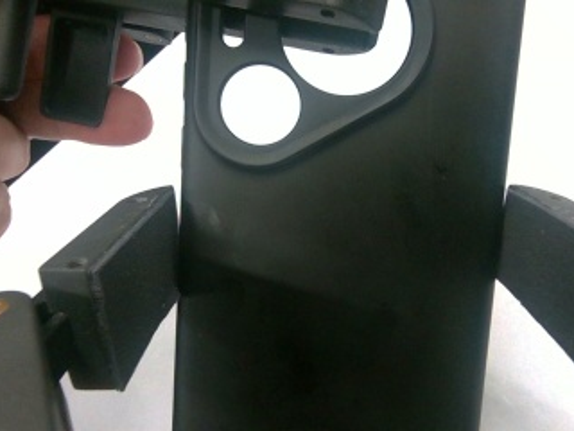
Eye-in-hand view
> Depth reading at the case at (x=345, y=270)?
79 mm
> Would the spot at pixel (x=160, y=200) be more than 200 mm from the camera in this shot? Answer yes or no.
no
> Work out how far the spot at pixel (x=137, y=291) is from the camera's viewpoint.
68 mm
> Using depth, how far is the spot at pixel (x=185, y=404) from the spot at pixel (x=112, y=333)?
29 mm
